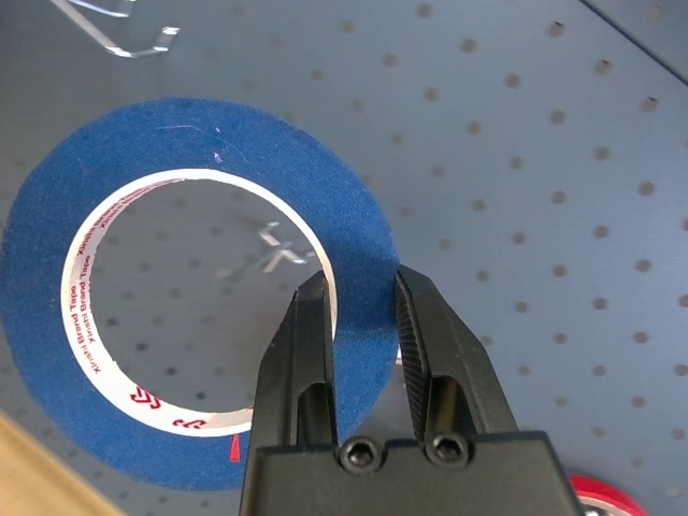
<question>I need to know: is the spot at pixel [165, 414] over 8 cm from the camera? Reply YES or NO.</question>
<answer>YES</answer>
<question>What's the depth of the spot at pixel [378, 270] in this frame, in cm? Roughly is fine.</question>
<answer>13 cm</answer>
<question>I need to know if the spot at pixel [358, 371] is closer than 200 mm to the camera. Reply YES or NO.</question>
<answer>YES</answer>
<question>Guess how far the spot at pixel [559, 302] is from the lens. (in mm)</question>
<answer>282 mm</answer>
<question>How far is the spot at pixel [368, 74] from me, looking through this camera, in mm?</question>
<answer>258 mm</answer>
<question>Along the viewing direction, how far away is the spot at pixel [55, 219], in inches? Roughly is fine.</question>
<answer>5 in</answer>
